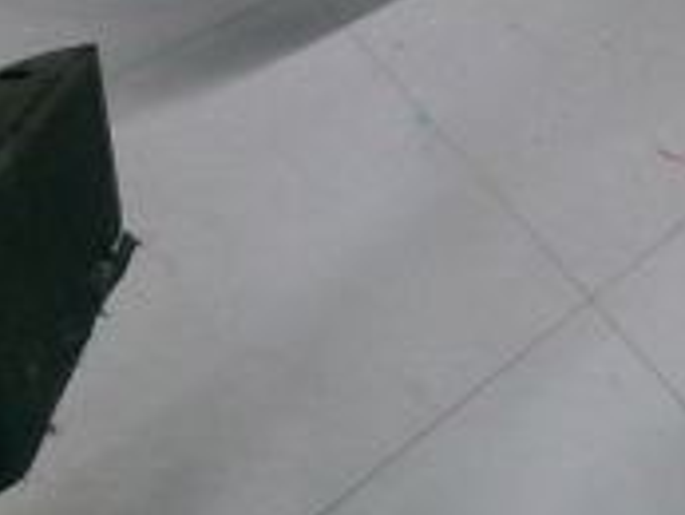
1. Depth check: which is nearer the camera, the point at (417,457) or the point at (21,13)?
the point at (417,457)
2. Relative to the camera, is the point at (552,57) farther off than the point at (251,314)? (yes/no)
yes
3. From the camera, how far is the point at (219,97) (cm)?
~17.3 cm
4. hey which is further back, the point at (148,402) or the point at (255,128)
the point at (255,128)
